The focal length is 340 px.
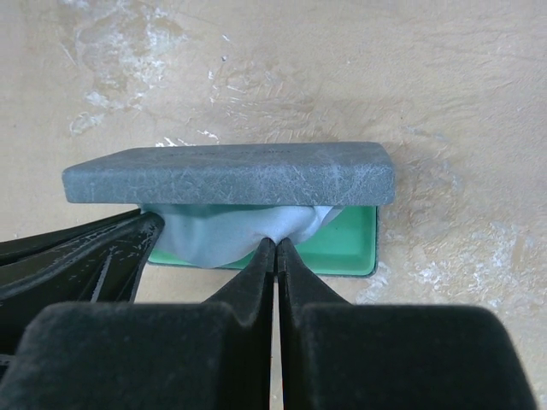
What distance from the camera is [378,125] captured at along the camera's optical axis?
0.683ft

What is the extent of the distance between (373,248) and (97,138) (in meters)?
0.214

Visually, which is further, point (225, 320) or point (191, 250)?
point (191, 250)

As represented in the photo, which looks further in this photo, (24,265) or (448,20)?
(448,20)

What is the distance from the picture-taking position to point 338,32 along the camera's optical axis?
0.674ft

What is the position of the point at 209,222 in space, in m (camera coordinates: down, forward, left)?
(0.007, 0.179, 0.037)

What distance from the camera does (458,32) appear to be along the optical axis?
192mm

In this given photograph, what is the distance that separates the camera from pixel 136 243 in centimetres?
17.2

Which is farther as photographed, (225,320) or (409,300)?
(409,300)

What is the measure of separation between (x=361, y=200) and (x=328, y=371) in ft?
0.366

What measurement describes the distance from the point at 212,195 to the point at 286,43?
0.403 ft

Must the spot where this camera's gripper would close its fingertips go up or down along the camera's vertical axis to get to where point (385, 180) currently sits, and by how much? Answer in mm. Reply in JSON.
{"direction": "up", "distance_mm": 27}

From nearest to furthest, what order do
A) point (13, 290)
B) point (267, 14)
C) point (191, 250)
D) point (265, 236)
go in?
1. point (13, 290)
2. point (265, 236)
3. point (191, 250)
4. point (267, 14)

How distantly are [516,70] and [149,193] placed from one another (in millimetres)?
210

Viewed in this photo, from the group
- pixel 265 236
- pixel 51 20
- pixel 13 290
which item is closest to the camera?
pixel 13 290

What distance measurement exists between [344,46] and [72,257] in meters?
0.187

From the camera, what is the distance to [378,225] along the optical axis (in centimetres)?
21.7

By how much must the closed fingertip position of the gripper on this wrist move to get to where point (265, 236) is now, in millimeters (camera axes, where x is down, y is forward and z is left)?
(-4, 5, 5)

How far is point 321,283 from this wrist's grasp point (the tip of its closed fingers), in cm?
5.6

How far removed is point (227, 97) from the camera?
0.225 meters

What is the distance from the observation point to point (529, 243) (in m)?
0.200

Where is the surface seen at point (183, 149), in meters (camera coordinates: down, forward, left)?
(-0.035, 0.198, 0.057)

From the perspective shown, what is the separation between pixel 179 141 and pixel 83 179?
88 mm

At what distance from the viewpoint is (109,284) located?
16.1 cm

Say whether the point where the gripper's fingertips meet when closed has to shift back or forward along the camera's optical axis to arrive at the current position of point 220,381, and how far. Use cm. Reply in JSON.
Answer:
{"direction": "back", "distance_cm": 11.4}

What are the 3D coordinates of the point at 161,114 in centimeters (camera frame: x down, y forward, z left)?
(-6.7, 23.7, 8.3)

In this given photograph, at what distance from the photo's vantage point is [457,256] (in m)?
0.209
